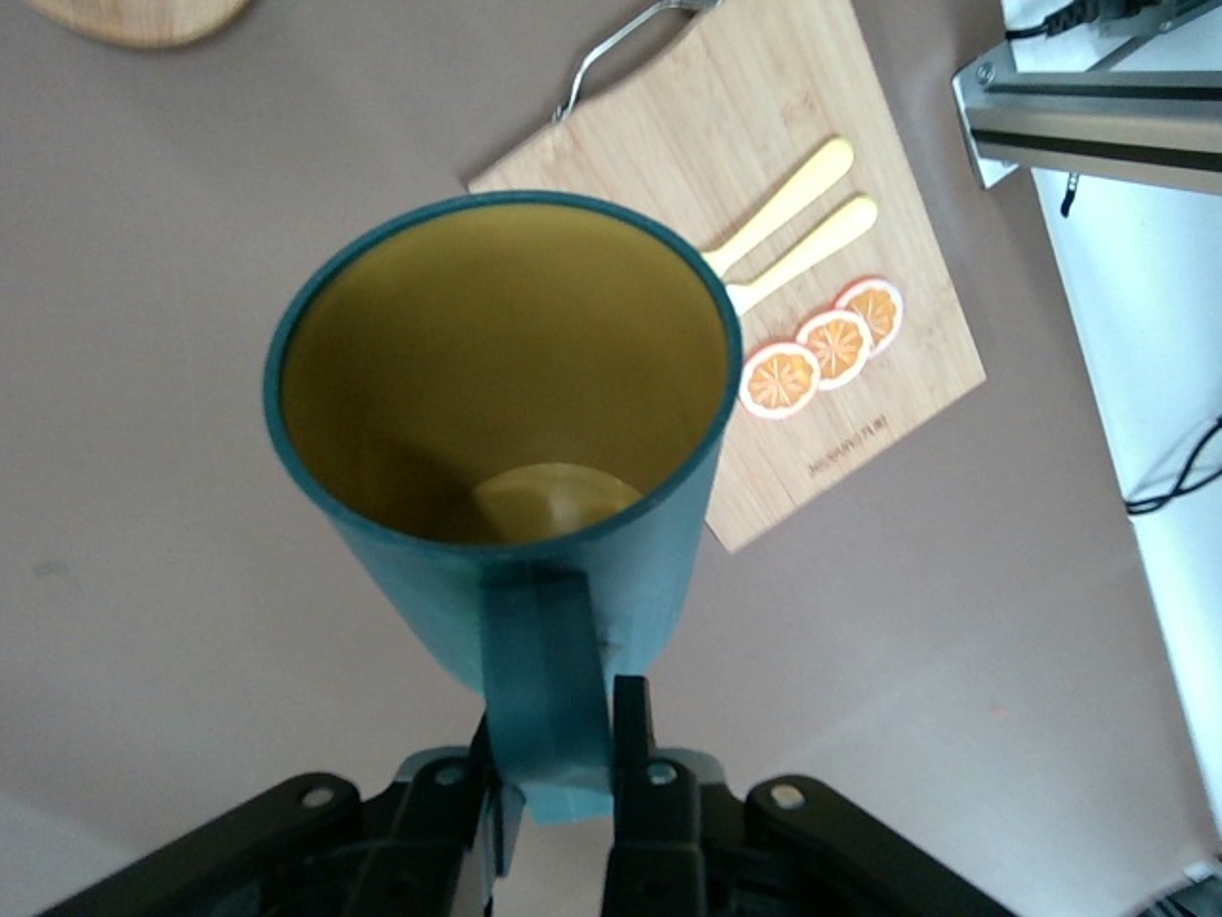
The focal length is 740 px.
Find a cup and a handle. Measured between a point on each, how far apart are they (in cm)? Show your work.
Cup: at (503, 381), depth ~ 20.2 cm
Handle: at (829, 163), depth ~ 44.8 cm
Gap in the image plane ~ 22.7 cm
Depth gap = 44.8 - 20.2 = 24.6 cm
Total distance = sqrt(gap in the image plane**2 + depth gap**2) = sqrt(22.7**2 + 24.6**2) = 33.5 cm
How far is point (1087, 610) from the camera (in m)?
0.755
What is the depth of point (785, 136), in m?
0.441
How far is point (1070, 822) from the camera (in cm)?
95.0
